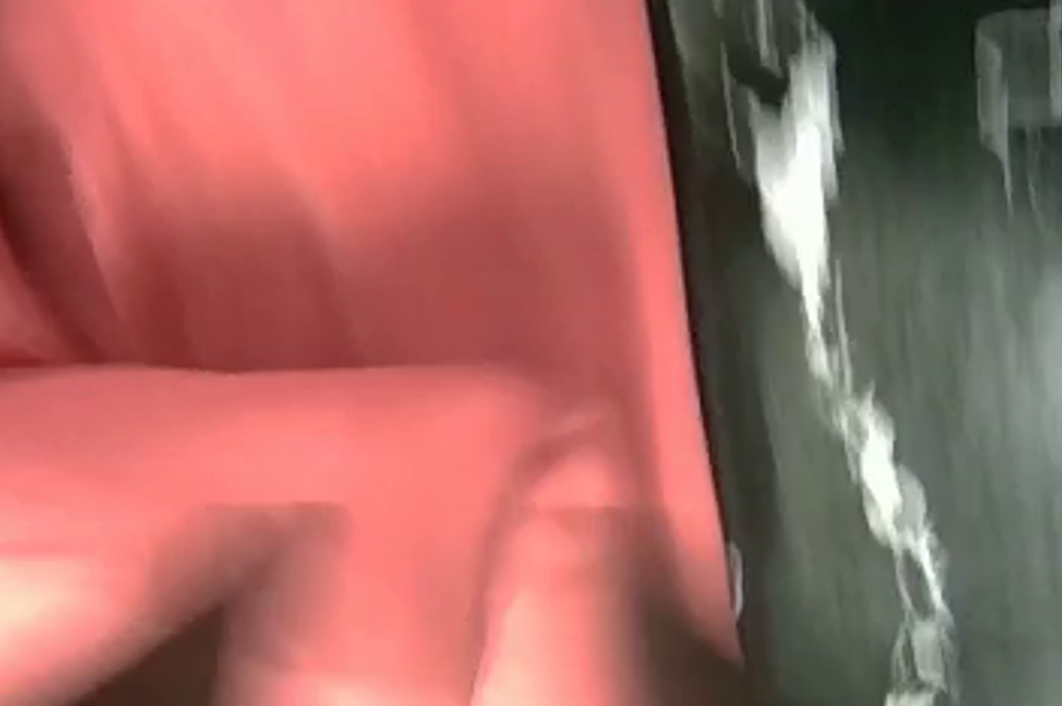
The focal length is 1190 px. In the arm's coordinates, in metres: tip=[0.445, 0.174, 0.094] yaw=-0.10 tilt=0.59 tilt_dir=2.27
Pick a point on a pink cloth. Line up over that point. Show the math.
Pink cloth: pixel (128, 37)
Where the gripper would land: (614, 320)
Offset right in the picture: about -0.096 m
Offset up in the picture: about 0.043 m
Picture right, in the arm's axes = (cos(yaw), sin(yaw)) = (cos(-0.10), sin(-0.10)) = (0.995, -0.100)
Picture up, in the arm's axes = (-sin(yaw), cos(yaw)) = (0.100, 0.995)
Move = offset right * picture right + offset up * picture up = -0.096 * (0.995, -0.100) + 0.043 * (0.100, 0.995) = (-0.091, 0.052) m
Goal = tip + move = (0.445, 0.174) + (-0.091, 0.052) = (0.354, 0.226) m
Distance to move = sqrt((-0.091)^2 + 0.052^2) = 0.105 m
Lined up already (within 0.02 m)? 0.105 >= 0.02, so no
